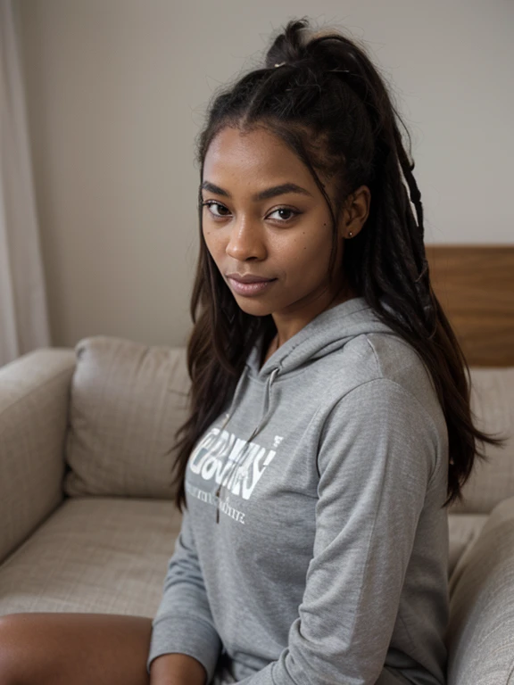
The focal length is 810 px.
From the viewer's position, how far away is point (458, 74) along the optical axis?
2229 mm

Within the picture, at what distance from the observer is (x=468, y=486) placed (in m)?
1.78

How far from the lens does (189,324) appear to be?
8.34 feet

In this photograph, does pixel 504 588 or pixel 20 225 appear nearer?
pixel 504 588

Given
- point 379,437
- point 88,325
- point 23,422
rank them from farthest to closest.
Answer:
point 88,325, point 23,422, point 379,437

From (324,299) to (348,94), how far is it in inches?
10.1

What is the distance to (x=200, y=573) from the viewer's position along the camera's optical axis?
1.23 m

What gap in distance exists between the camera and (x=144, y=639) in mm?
1142

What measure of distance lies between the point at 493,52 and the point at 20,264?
57.8 inches

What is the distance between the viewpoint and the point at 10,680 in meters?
1.04

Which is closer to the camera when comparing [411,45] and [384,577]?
[384,577]

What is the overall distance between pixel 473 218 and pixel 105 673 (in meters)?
1.68

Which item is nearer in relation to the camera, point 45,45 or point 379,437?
point 379,437

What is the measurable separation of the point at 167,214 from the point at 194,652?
5.22 ft

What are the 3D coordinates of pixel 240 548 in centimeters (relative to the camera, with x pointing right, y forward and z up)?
(-2, 100, -26)

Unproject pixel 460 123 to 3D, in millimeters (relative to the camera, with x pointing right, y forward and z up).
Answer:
(570, 2258, 612)

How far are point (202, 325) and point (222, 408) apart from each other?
0.47ft

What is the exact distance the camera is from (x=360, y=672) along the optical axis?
2.84ft

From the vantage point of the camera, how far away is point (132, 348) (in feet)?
6.61

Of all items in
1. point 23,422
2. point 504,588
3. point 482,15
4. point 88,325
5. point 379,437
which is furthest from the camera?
point 88,325

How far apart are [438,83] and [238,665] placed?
1716 mm

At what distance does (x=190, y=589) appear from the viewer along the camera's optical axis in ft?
3.95

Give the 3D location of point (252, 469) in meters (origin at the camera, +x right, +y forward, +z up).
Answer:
(-0.01, 1.01, -0.16)
